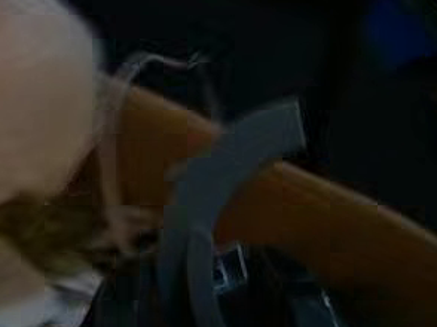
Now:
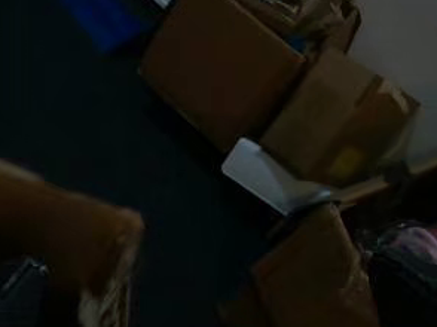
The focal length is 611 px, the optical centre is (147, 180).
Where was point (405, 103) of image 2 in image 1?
out of view
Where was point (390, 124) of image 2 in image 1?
out of view
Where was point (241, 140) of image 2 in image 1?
out of view
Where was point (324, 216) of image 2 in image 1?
out of view
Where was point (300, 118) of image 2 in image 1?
out of view
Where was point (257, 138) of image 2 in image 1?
out of view
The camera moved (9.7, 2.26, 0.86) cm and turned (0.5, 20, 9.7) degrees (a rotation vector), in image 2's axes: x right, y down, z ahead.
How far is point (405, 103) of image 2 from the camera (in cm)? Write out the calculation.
Match in image 1: out of view, so can't triangulate
Depth by eye ≈ 102.1 cm
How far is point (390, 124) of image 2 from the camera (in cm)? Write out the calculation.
Match in image 1: out of view, so can't triangulate
Depth by eye ≈ 103.9 cm
